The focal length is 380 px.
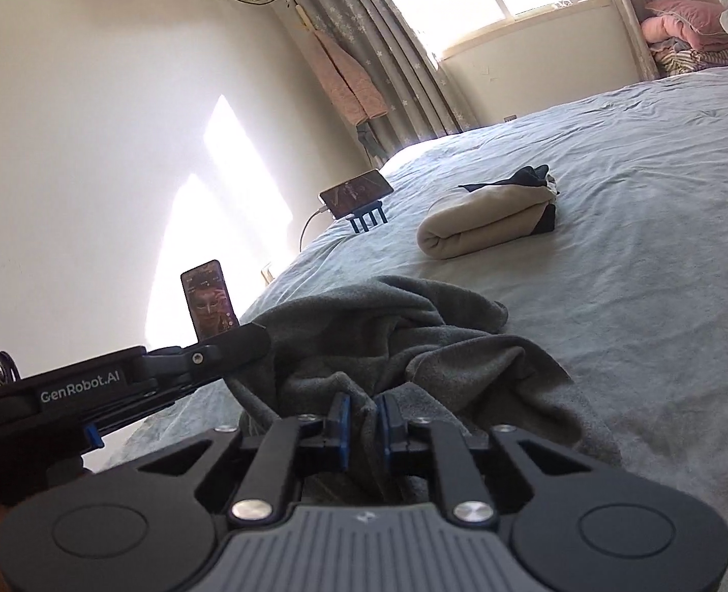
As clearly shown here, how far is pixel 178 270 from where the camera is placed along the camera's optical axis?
1.235 metres

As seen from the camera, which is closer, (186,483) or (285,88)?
(186,483)

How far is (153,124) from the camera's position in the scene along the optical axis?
1.232 metres

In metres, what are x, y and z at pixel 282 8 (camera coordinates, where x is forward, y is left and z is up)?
(2.028, 0.559, 1.998)

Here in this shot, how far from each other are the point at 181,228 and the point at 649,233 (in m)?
1.389

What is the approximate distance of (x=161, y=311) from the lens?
1149 mm

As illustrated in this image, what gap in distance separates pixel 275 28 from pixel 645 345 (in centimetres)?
271.7

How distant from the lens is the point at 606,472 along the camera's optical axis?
5.8 cm

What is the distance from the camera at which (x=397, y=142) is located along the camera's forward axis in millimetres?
2355

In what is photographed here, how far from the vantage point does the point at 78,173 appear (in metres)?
0.949

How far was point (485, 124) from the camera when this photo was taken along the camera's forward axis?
2147 millimetres

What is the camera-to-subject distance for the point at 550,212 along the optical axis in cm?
41.7

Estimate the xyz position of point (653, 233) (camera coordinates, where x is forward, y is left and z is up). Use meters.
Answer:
(0.302, -0.296, 0.068)

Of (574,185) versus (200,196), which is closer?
(574,185)

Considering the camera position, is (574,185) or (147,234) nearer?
(574,185)

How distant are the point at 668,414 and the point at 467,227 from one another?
34.8cm

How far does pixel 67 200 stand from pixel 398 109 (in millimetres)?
1946

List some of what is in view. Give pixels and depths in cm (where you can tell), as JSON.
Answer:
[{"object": "grey bed", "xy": [665, 258], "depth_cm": 26.6}, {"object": "crumpled grey fleece garment", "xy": [441, 349]}]
